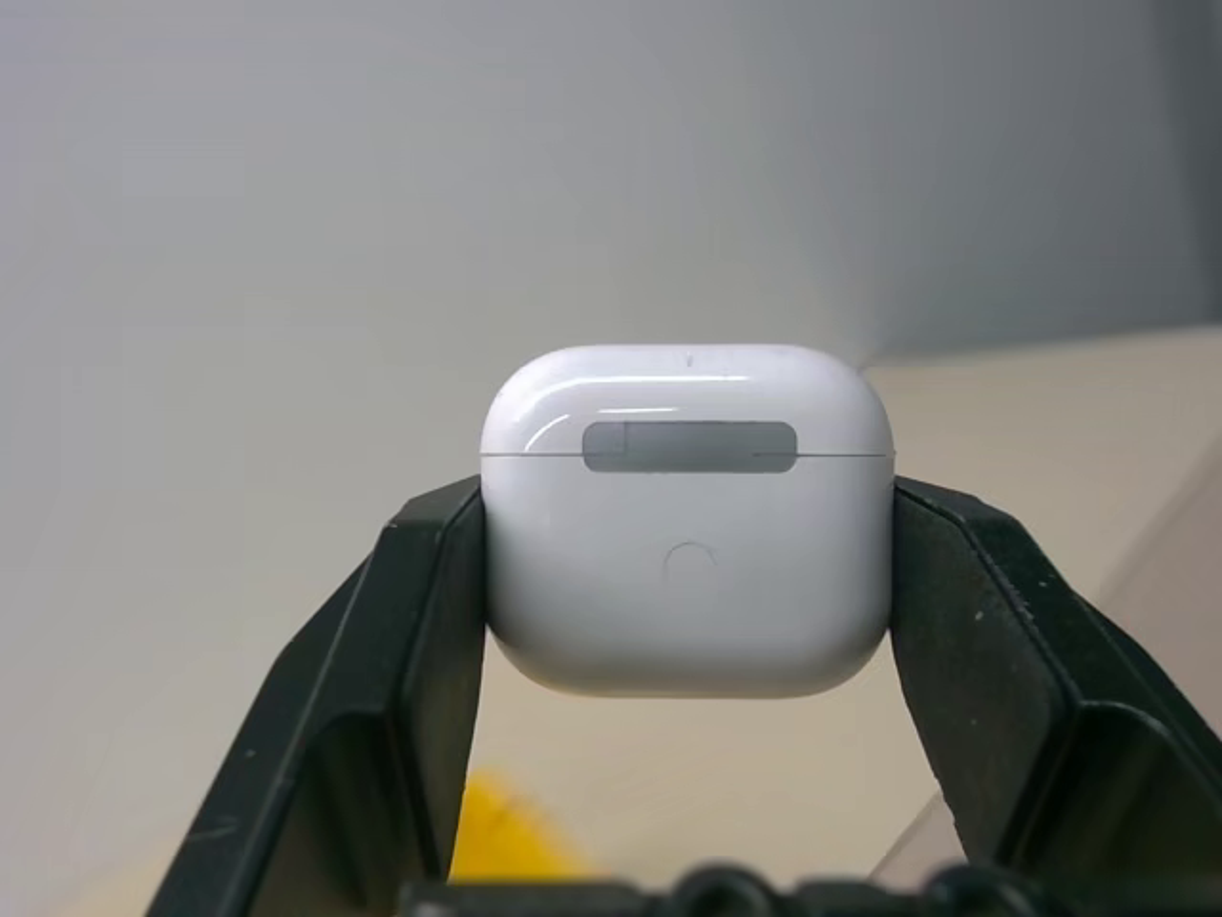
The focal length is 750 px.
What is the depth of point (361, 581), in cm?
7.1
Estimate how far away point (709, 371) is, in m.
0.09
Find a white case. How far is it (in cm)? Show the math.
Pixel: (690, 497)
Edges: (487, 521), (888, 521)
Span in the image = 888 - 487 = 401 px
Real span ≈ 4.7 cm
Distance from the camera = focal length × real span / span in the image = 750 × 4.7 / 401 = 8.8 cm
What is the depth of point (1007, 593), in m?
0.07
